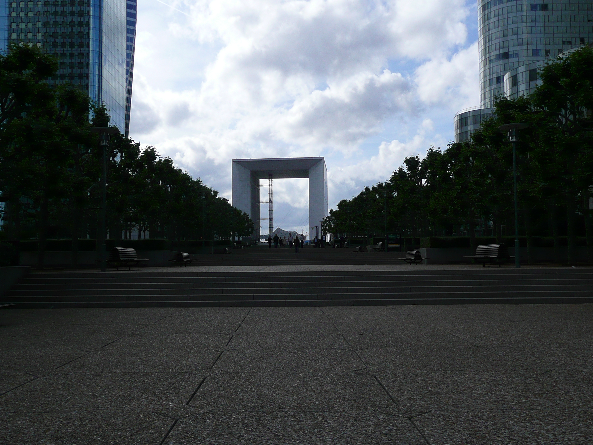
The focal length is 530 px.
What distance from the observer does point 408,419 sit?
4427 millimetres

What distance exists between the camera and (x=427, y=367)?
6.36 metres

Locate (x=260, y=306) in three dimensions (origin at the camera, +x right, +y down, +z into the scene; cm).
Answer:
(-95, 224, 1418)

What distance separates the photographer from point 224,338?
28.7ft

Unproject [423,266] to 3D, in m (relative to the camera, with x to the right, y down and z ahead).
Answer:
(5.76, 2.00, 24.35)

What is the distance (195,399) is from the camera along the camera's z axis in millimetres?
5025

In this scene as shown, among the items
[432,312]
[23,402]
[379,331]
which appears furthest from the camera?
[432,312]

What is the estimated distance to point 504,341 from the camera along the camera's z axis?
8214 mm

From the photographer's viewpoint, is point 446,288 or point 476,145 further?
point 476,145

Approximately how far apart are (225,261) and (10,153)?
15237 mm

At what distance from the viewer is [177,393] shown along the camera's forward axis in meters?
5.21

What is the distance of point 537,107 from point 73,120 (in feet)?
67.7

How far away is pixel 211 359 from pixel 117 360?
1205 mm

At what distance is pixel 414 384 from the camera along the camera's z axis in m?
5.55

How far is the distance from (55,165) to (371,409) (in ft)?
64.6

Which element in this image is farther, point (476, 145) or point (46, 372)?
point (476, 145)

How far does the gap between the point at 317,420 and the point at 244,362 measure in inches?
97.1

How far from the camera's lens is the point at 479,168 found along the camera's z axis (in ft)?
94.2

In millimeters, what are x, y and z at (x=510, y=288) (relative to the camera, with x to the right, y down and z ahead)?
(6255, 1924, 15729)

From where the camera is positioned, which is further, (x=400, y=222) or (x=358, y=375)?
(x=400, y=222)

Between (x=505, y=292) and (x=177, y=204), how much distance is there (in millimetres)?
26958

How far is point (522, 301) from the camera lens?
14616 millimetres

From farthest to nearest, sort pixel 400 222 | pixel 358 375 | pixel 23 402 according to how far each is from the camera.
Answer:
pixel 400 222 > pixel 358 375 > pixel 23 402
